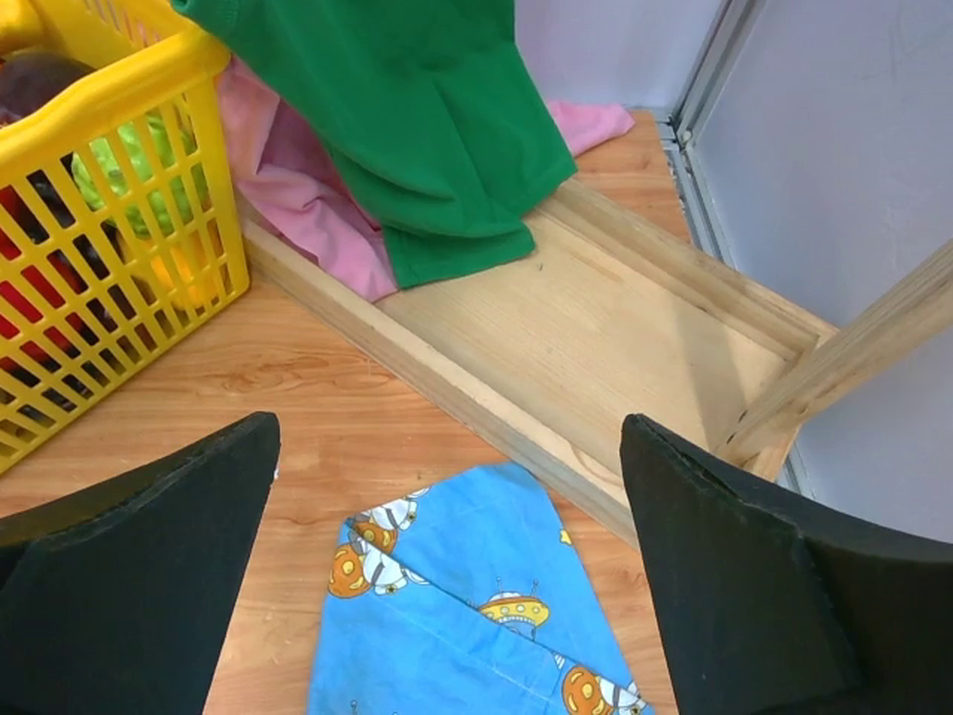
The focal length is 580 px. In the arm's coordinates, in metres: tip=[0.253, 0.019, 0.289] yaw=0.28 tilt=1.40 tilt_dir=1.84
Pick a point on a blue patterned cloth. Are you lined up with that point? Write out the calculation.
Blue patterned cloth: pixel (462, 607)
Going straight down, the gripper lands at: (426, 593)
Gap right in the picture ≈ 0.024 m
Gap up in the picture ≈ -0.008 m
Picture right, in the arm's axes = (cos(yaw), sin(yaw)) = (cos(0.28), sin(0.28)) = (0.961, 0.276)
Picture up, in the arm's axes = (-sin(yaw), cos(yaw)) = (-0.276, 0.961)
Move = gap right × picture right + gap up × picture up = 0.024 × (0.961, 0.276) + (-0.008) × (-0.276, 0.961) = (0.025, -0.001) m
New position = tip + move = (0.253, 0.019) + (0.025, -0.001) = (0.278, 0.018) m
Distance to move = √(0.025² + (-0.001)²) = 0.025 m
Lined up (within 0.02 m)? 0.025 ≥ 0.02, so no
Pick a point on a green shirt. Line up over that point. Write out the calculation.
Green shirt: pixel (414, 90)
Going straight down, the gripper lands at: (426, 593)
Gap right in the picture ≈ -0.028 m
Gap up in the picture ≈ 0.369 m
Picture right, in the arm's axes = (cos(yaw), sin(yaw)) = (cos(0.28), sin(0.28)) = (0.961, 0.276)
Picture up, in the arm's axes = (-sin(yaw), cos(yaw)) = (-0.276, 0.961)
Move = gap right × picture right + gap up × picture up = -0.028 × (0.961, 0.276) + 0.369 × (-0.276, 0.961) = (-0.129, 0.347) m
New position = tip + move = (0.253, 0.019) + (-0.129, 0.347) = (0.124, 0.366) m
Distance to move = √((-0.129)² + 0.347²) = 0.370 m
Lined up already (within 0.02 m)? 0.370 ≥ 0.02, so no
